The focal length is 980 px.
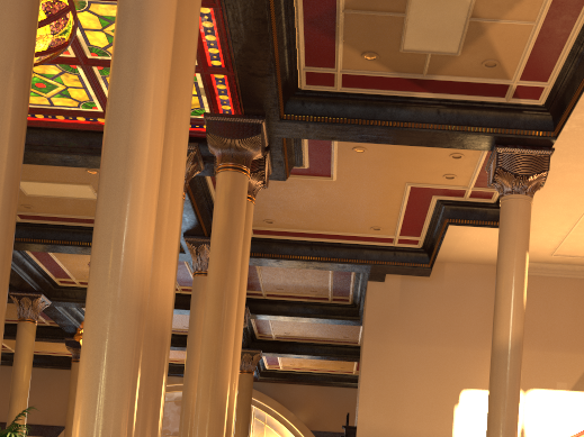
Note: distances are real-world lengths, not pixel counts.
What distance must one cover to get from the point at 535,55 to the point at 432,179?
10.9 feet

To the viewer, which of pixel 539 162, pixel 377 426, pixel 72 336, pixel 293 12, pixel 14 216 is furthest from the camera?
pixel 72 336

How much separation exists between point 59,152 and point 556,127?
5896 millimetres

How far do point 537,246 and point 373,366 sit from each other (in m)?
3.26

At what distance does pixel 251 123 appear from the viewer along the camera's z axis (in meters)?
11.1

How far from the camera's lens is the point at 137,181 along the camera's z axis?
19.4ft

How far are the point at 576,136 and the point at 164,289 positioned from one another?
6.87 m

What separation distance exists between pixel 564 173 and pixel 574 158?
470 mm

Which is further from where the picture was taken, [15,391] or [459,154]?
[15,391]

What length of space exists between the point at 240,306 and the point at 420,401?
571cm

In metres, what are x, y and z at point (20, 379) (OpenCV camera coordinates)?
(-5.18, 3.05, 18.81)

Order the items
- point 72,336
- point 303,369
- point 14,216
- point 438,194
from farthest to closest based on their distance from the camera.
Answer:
point 303,369 > point 72,336 > point 438,194 > point 14,216

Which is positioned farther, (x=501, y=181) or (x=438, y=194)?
(x=438, y=194)

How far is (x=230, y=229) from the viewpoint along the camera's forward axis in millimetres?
10837

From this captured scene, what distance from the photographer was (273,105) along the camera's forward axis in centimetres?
1081

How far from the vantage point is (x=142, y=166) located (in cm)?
594

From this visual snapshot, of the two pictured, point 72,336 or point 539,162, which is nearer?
point 539,162

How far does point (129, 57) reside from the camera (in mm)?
6132

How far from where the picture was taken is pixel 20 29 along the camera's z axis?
20.6 feet

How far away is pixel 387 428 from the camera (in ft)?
52.3

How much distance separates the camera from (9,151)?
19.8 ft

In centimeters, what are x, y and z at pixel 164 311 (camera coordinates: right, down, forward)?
(-84, 61, 656)

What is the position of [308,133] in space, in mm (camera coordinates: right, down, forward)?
(172, -907, 11377)
